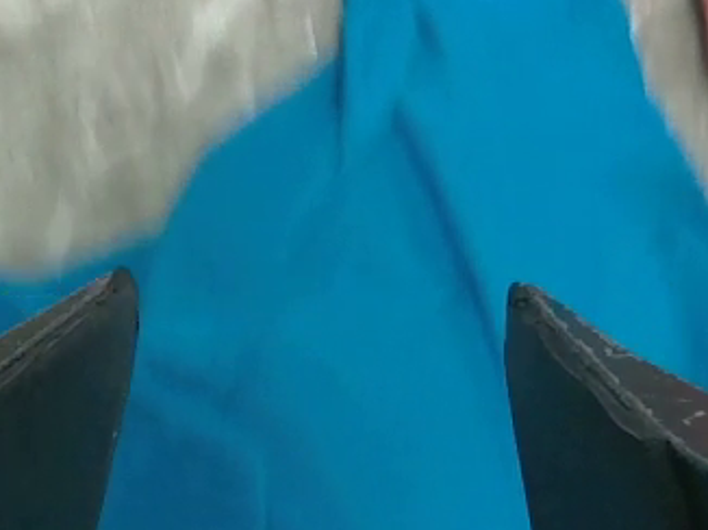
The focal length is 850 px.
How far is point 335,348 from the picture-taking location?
0.38 m

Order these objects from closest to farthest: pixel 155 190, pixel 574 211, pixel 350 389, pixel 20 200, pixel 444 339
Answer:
1. pixel 20 200
2. pixel 155 190
3. pixel 350 389
4. pixel 444 339
5. pixel 574 211

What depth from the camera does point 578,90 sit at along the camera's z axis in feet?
1.59

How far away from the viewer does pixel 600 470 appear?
9.5cm

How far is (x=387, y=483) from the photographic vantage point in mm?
393

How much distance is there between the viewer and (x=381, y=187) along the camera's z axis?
1.313 ft

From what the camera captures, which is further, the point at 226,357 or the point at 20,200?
the point at 226,357

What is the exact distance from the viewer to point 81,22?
0.34m

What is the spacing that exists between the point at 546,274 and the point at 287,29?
18.4cm

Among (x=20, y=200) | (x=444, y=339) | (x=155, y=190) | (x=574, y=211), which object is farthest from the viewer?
(x=574, y=211)

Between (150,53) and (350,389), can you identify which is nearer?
(150,53)

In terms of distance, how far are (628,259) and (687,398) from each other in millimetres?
418

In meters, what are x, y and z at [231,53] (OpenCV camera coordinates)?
(-0.055, -0.094, 0.372)

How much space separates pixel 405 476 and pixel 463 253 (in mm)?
109

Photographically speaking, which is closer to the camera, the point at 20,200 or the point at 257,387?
the point at 20,200

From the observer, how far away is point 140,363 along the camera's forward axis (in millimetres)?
329

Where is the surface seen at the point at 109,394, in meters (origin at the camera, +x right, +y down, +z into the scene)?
(-0.038, 0.020, 0.136)

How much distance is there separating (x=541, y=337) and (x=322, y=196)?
10.47 inches

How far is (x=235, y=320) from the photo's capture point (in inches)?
14.07

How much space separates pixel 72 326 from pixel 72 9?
257 mm

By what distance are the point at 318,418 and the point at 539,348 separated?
0.26m

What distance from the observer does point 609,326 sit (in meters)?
0.48

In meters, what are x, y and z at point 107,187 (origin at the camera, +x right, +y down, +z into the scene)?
(-0.098, -0.031, 0.338)
